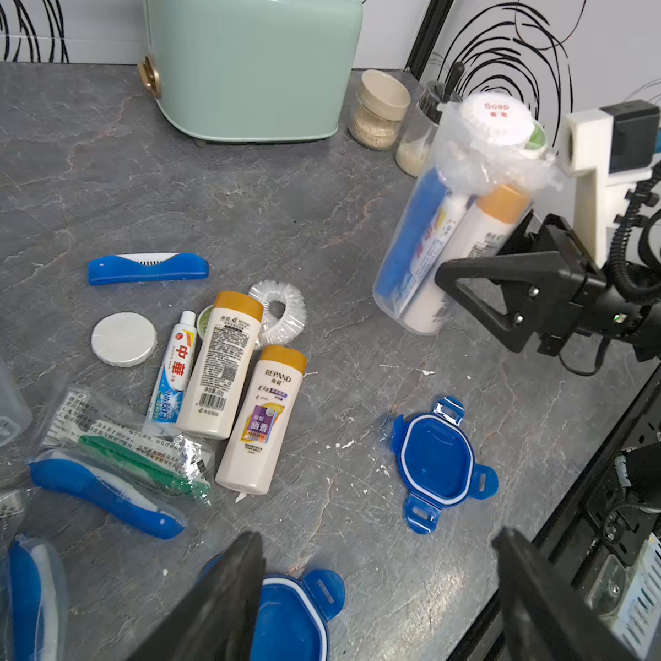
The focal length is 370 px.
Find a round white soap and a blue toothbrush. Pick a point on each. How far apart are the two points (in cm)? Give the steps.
Round white soap: at (123, 340), depth ≈ 30.5 cm
Blue toothbrush: at (104, 494), depth ≈ 25.0 cm
Offset in the image plane ≈ 10.0 cm
Depth offset = 30.5 − 25.0 = 5.5 cm
Distance = √(offset in the image plane² + depth offset²) = √(10.0² + 5.5²) = 11.4 cm
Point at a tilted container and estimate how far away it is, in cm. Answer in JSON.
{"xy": [410, 257], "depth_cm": 26.3}
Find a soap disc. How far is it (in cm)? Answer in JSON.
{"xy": [500, 117], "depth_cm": 22.1}
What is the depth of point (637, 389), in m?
0.544
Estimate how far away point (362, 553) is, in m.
0.305
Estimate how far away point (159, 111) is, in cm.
45.6
